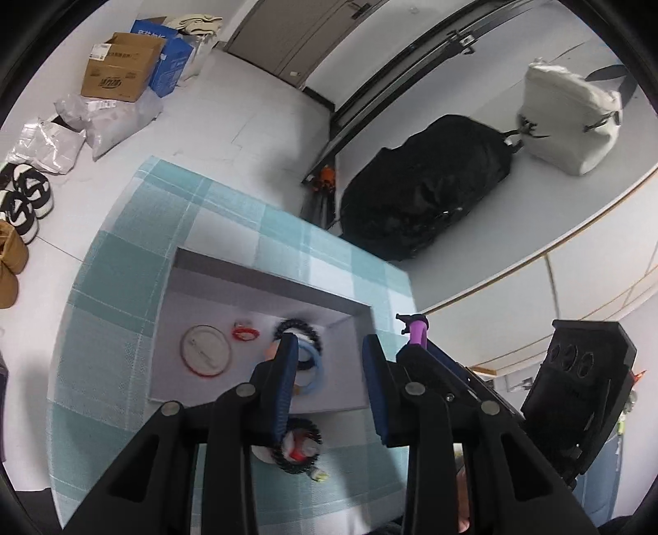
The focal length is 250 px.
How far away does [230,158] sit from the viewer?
2.972 ft

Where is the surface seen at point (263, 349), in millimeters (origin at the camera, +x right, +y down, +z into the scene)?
(-57, 61, 212)

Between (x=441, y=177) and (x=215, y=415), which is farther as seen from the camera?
(x=441, y=177)

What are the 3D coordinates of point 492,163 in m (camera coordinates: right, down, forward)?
(0.329, -0.234, 0.390)

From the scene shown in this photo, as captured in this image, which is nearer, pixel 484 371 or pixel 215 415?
pixel 215 415

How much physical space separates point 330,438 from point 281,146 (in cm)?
132.0

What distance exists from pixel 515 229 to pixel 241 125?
1247mm

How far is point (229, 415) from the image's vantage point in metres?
0.064

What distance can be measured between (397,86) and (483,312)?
814 mm

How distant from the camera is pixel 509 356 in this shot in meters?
1.047

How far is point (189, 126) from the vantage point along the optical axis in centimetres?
82.6

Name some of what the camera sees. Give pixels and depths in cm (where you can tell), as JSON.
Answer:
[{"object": "grey open box", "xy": [263, 284], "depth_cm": 19.0}, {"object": "small red ring", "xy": [245, 331]}, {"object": "black beaded bracelet", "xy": [299, 326]}, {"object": "light blue ring", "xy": [316, 366]}, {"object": "white bag", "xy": [571, 119]}, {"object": "black bag", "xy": [423, 185], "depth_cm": 45.7}]

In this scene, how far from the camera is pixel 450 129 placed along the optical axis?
445 millimetres

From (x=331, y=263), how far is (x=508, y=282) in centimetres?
40.5

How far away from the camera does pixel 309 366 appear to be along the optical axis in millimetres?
231

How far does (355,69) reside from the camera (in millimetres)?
1654

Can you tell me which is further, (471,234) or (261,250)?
(471,234)

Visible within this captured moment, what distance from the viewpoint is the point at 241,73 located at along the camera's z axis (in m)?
1.347
